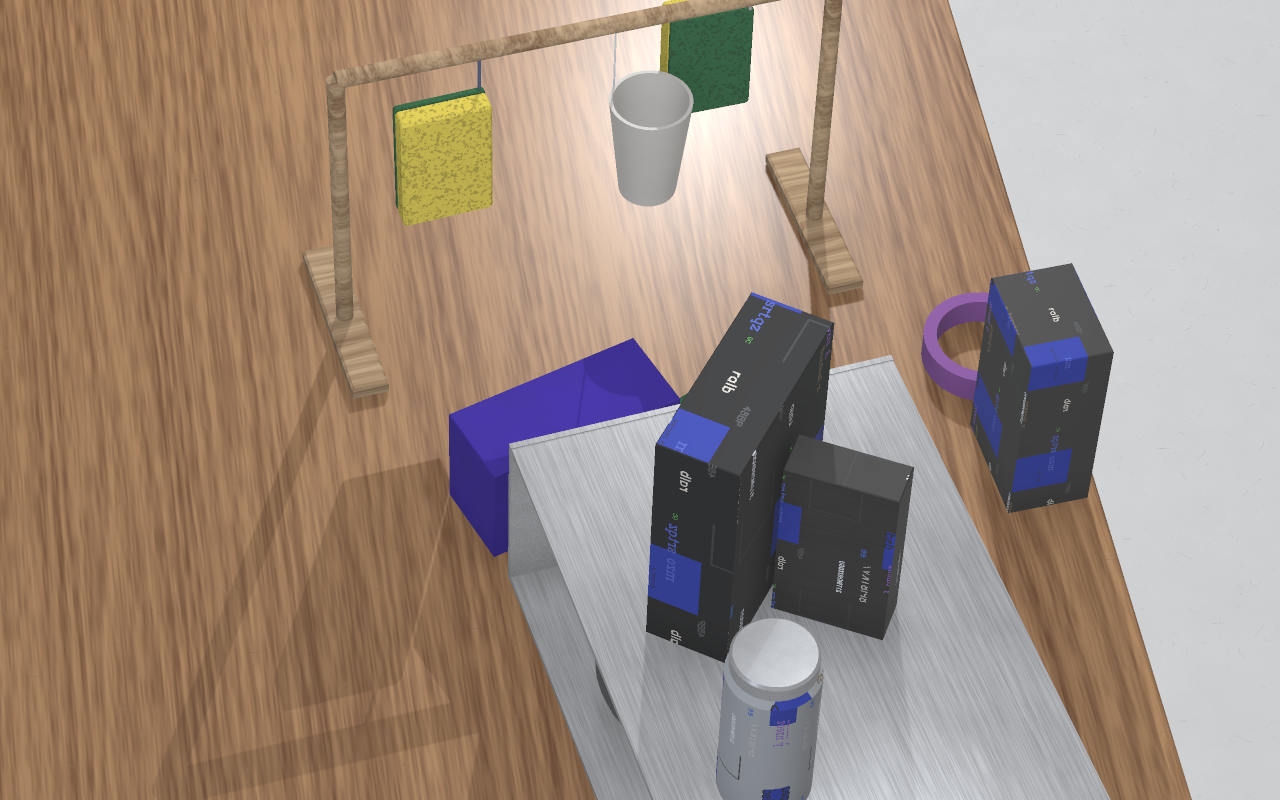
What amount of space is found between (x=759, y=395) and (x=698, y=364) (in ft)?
1.665

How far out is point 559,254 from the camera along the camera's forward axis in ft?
10.709

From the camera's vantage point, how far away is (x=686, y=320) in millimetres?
3220

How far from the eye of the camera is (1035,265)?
4.396 metres

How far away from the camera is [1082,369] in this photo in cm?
298.3

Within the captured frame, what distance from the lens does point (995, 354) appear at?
3.050 m

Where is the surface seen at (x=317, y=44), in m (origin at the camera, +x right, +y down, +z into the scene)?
(-0.280, -0.308, 3.419)

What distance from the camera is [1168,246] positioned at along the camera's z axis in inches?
174.06

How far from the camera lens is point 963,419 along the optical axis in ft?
10.364

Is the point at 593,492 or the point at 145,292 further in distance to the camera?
the point at 145,292

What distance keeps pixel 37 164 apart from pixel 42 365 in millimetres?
226

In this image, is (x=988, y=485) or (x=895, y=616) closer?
(x=895, y=616)

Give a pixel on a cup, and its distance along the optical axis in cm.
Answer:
(649, 134), 306.8 cm

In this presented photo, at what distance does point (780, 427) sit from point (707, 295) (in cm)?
55.8

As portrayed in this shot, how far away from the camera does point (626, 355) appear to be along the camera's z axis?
120.57 inches

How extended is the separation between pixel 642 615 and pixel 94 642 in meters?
0.448

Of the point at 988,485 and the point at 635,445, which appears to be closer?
the point at 635,445

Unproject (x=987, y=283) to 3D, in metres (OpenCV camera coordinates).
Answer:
(0.287, -0.096, 3.257)
